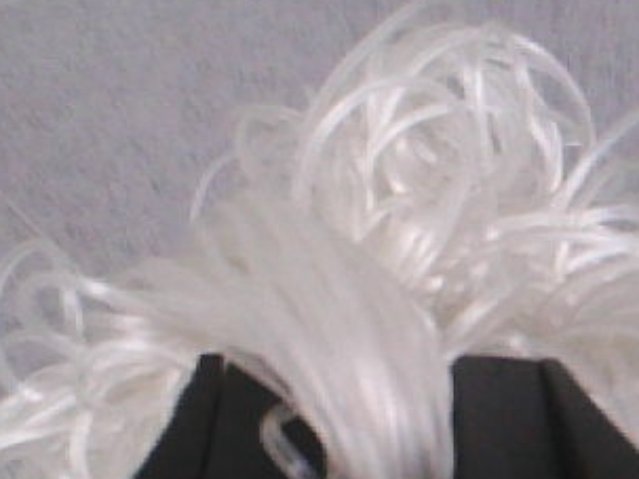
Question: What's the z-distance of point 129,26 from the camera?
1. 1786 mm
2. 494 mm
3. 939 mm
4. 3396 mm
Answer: 2. 494 mm

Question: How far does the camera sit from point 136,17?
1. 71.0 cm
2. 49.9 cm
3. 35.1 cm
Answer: 2. 49.9 cm

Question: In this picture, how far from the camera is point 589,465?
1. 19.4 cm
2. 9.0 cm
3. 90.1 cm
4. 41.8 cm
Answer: 2. 9.0 cm

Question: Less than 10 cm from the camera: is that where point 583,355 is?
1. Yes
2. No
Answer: 2. No

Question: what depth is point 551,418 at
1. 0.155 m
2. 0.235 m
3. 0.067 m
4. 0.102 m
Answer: 4. 0.102 m

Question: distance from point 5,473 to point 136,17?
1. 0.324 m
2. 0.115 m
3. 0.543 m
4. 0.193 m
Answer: 1. 0.324 m

